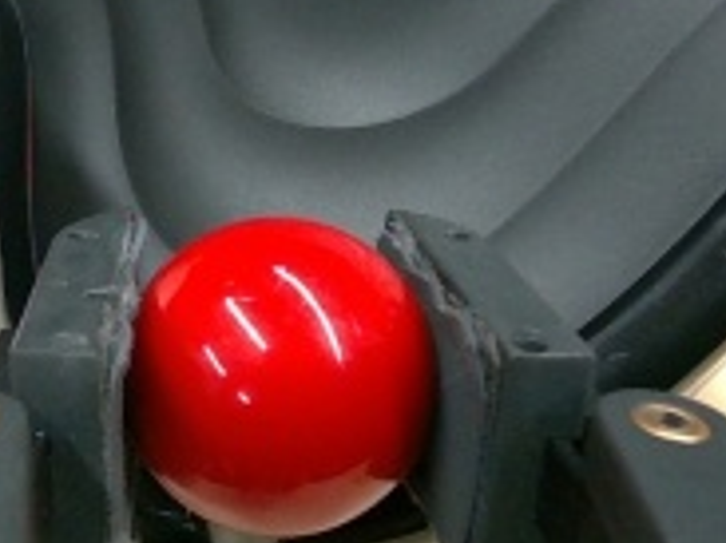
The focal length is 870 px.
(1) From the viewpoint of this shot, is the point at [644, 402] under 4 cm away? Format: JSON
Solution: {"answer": false}
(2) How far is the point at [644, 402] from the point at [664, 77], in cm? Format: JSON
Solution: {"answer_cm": 7.3}
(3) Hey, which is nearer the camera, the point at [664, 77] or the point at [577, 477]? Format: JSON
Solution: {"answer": "point at [577, 477]"}
